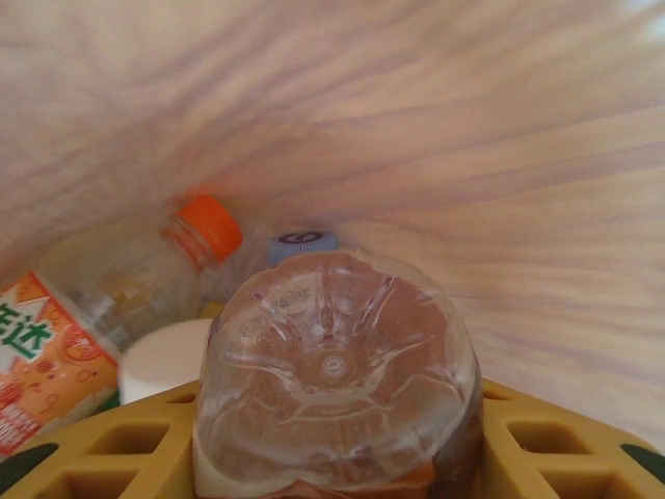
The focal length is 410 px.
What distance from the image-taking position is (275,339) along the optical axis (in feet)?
0.275

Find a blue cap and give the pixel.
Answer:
[301,244]

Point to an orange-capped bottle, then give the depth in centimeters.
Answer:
(114, 301), 14.9 centimeters

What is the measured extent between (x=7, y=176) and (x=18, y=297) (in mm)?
77

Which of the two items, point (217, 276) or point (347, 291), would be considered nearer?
point (347, 291)

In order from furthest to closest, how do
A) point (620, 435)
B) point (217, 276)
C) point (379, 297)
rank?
point (217, 276) > point (379, 297) > point (620, 435)

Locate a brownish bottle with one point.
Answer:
(335, 379)

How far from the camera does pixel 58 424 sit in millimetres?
139

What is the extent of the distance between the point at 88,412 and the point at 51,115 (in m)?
0.131

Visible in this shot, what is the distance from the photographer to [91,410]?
147 mm

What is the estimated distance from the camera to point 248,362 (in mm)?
80

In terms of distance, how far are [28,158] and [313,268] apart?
0.169 metres

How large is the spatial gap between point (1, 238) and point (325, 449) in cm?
19.1

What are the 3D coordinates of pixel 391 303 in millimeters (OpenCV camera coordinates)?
(12, 11, 85)

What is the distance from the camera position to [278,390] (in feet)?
0.247

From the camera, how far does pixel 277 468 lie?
0.209 ft

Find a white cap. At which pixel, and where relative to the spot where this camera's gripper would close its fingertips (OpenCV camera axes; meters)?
[161,359], offset (-0.052, -0.001, 0.028)

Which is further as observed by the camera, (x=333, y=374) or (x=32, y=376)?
(x=32, y=376)

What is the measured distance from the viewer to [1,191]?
181 mm

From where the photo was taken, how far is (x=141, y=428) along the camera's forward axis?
72 mm

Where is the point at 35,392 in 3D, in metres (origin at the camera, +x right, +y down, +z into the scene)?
(-0.097, 0.047, 0.132)
